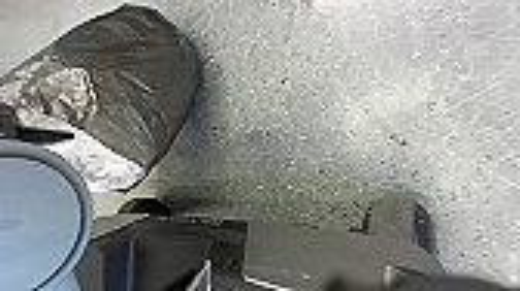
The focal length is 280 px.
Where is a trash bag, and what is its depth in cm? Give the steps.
Location: (103, 88)
Opposite edges: (63, 38), (168, 143)
Span in pixels = sqrt((168 - 63)**2 + (143 - 38)**2) = 148 px
True span ~ 23.3 cm
Depth = focal length * true span / span in pixels = 280 * 23.3 / 148 = 44.1 cm
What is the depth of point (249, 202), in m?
0.59
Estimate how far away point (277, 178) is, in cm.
55.0
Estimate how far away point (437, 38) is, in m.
0.39
